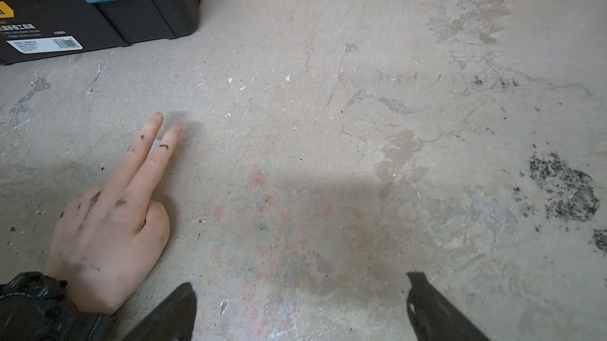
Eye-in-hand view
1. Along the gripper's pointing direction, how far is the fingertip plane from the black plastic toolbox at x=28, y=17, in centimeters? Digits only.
26.7
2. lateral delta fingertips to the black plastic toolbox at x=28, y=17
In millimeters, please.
334 to the left
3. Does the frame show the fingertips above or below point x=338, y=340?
above
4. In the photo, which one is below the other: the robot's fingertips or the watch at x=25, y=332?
the watch at x=25, y=332
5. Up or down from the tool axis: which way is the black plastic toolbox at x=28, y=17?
up
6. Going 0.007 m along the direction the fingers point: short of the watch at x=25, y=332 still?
yes
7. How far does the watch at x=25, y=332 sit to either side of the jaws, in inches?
6.2 to the left
